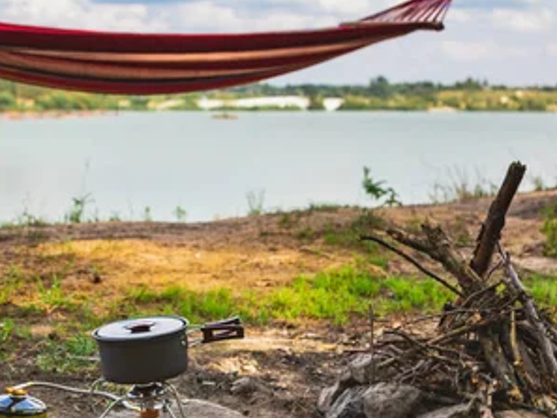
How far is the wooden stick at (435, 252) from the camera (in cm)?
267.6
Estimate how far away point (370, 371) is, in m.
2.734
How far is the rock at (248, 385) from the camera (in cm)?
301.4
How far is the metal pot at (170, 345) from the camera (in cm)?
222.3
